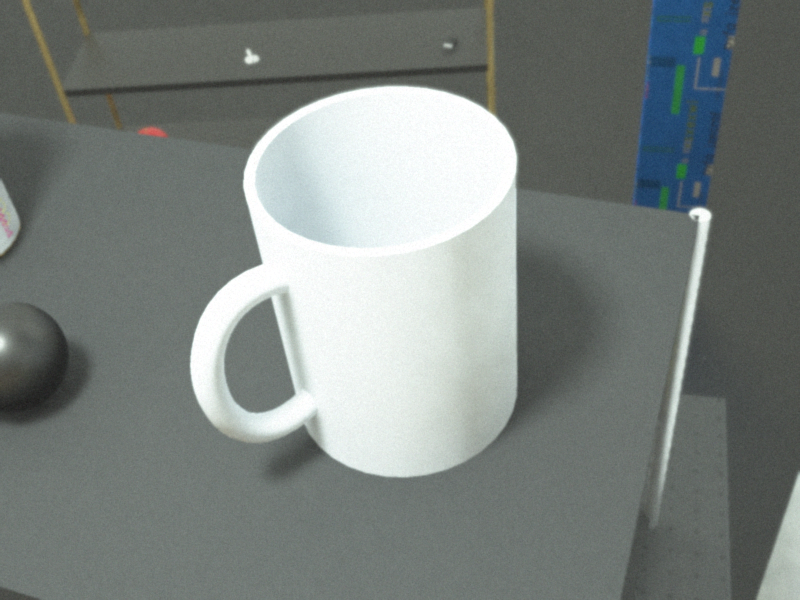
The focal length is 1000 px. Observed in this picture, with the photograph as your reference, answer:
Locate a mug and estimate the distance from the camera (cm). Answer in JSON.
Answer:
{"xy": [380, 317], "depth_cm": 29.7}

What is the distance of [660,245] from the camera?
428 mm

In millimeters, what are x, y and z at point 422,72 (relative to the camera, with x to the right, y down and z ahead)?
(36, -364, 1599)

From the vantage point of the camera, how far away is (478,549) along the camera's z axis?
332mm

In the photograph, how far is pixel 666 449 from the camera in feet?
1.818

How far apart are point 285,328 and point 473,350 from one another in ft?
0.205

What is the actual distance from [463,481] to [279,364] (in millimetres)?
93

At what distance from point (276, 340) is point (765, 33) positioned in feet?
8.579

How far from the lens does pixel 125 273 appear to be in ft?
1.460

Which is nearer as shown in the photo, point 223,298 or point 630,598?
point 223,298

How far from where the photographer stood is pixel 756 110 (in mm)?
2455

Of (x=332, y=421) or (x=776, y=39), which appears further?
(x=776, y=39)

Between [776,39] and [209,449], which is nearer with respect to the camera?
[209,449]

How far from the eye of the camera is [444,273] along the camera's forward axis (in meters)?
0.290

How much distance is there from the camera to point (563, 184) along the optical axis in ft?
7.609

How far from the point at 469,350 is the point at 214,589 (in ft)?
0.381

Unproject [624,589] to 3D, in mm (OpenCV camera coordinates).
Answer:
(129, 166, 572)

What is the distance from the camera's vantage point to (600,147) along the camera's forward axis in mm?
2405
